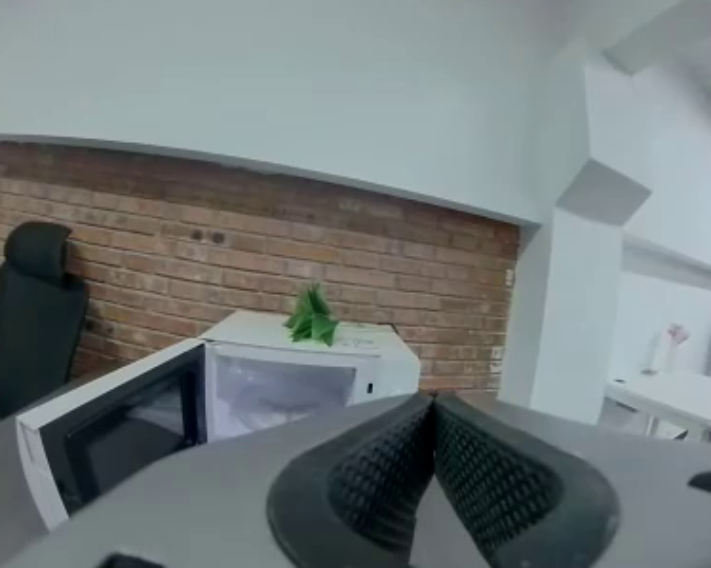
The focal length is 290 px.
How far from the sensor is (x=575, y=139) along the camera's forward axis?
68.3 cm

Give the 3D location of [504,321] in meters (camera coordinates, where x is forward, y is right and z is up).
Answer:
(1.016, 0.574, -0.160)

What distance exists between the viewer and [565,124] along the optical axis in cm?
71.9

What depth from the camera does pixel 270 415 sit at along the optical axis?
66.2cm

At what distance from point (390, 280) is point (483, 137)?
58.6 centimetres

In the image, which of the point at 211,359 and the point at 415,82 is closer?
the point at 211,359

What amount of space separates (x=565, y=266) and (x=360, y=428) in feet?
3.37

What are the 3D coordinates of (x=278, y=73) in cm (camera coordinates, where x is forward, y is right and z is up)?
(74.3, -26.1, 61.5)

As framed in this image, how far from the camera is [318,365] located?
22.42 inches

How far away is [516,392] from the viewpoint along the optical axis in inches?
35.94

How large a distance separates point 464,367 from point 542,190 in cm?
72.9

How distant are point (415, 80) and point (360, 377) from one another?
0.88 metres

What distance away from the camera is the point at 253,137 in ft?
2.48

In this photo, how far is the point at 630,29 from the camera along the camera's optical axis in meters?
0.48

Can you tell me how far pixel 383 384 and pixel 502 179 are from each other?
76.1 cm

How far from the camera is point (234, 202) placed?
0.89 meters

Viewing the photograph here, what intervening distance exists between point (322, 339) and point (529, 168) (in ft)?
2.94

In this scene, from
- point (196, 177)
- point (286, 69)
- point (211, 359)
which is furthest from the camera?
point (196, 177)

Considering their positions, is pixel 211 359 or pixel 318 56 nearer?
pixel 211 359

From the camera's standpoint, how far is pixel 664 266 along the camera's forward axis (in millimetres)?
1097

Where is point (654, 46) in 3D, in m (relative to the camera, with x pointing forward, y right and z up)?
(0.467, 1.049, 0.893)

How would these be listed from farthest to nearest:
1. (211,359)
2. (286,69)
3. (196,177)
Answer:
(196,177) > (286,69) > (211,359)
